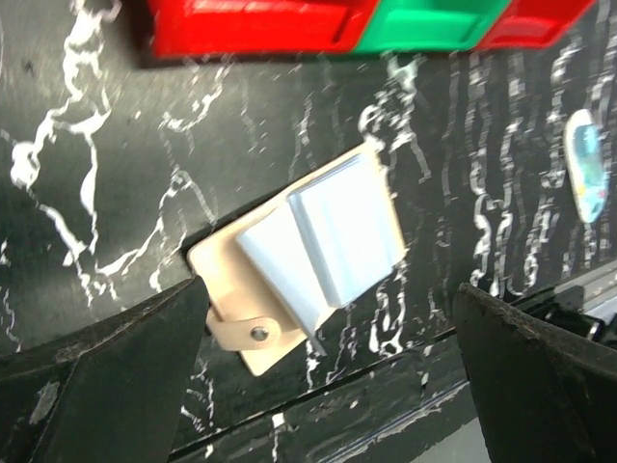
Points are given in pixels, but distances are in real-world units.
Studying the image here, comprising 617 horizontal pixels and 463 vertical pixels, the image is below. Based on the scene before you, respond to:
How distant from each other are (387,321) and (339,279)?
0.280 ft

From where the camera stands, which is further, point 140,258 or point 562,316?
point 562,316

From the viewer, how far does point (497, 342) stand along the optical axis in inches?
4.15

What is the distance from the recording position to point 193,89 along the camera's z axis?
24.0 centimetres

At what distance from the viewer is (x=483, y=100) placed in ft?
1.260

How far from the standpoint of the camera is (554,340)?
0.086 m

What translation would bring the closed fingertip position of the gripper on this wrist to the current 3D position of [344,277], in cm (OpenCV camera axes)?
(2.0, 1.5, 15.8)

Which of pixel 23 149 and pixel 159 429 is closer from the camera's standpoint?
pixel 159 429

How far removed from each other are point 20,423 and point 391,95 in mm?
310

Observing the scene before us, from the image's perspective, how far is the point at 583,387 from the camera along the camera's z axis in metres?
0.069

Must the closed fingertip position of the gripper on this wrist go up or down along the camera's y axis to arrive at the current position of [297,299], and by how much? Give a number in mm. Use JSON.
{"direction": "down", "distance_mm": 26}

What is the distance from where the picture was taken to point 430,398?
418 millimetres

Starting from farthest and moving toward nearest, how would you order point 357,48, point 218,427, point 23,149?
point 218,427 > point 357,48 > point 23,149

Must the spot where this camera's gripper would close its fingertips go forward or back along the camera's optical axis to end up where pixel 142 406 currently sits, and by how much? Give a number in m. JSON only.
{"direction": "back", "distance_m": 0.047}

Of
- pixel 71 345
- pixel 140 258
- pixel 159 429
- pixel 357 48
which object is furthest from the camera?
pixel 357 48

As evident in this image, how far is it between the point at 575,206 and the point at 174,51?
1.731ft

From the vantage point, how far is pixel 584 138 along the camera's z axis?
498mm

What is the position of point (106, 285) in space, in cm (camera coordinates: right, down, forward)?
(-10.9, 2.9, 23.1)

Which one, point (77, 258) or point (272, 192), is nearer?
point (77, 258)

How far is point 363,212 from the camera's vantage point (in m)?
0.309

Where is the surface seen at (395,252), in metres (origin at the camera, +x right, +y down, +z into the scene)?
(0.073, 0.017, 0.344)

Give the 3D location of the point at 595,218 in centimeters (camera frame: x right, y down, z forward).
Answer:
(40.9, -1.9, 56.6)

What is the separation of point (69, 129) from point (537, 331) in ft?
0.721

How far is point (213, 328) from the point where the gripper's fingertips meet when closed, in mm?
128

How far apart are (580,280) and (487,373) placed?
1.876 ft

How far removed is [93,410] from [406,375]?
351 mm

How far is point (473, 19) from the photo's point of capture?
294 millimetres
